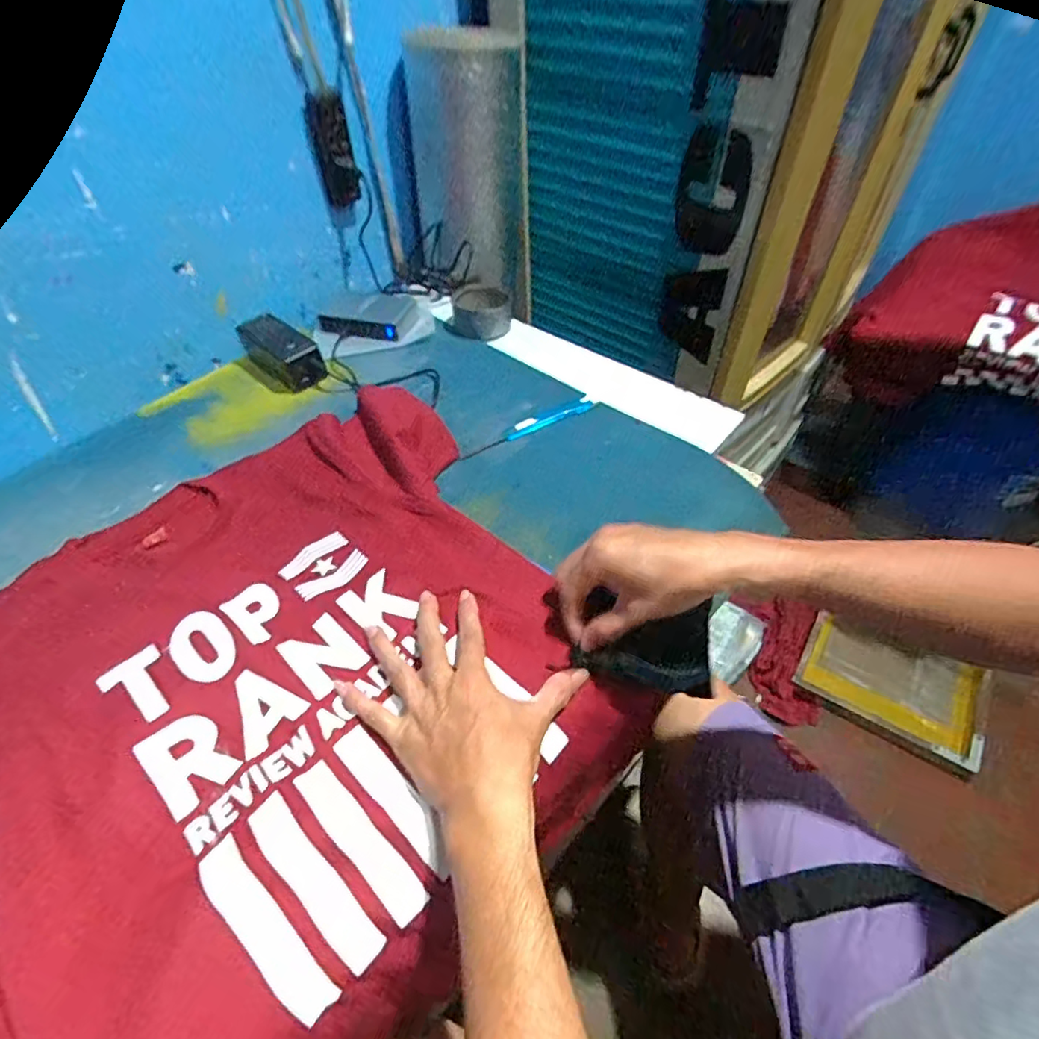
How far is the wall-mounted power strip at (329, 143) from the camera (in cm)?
76.1
